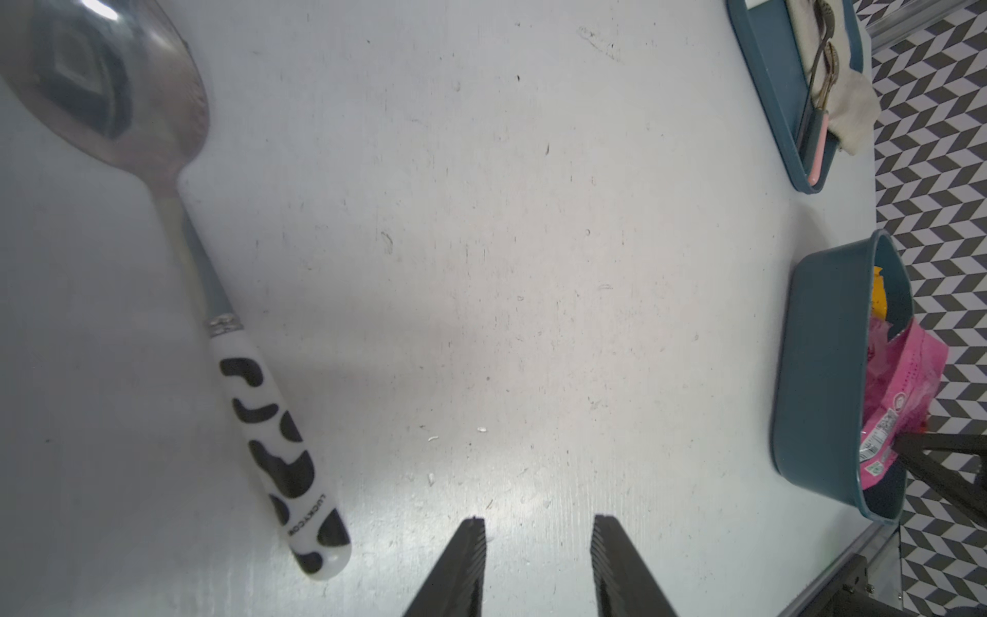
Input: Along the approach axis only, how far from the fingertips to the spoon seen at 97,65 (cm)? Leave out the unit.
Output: 5.3
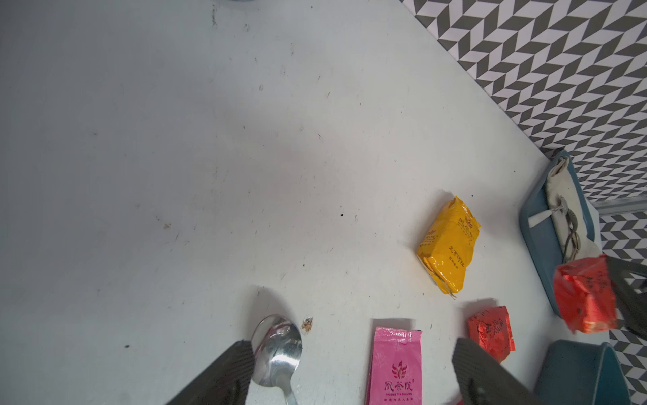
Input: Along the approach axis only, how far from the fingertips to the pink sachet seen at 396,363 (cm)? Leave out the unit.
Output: 6.7
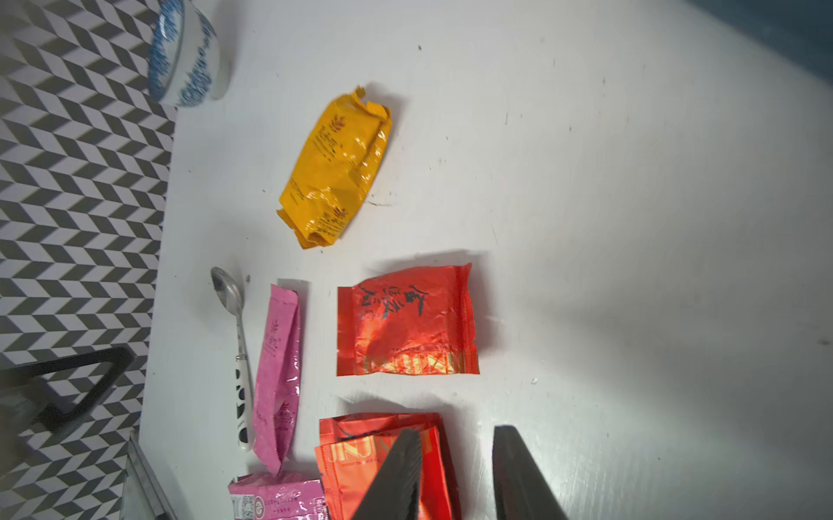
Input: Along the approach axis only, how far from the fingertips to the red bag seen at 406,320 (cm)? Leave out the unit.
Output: 7.3
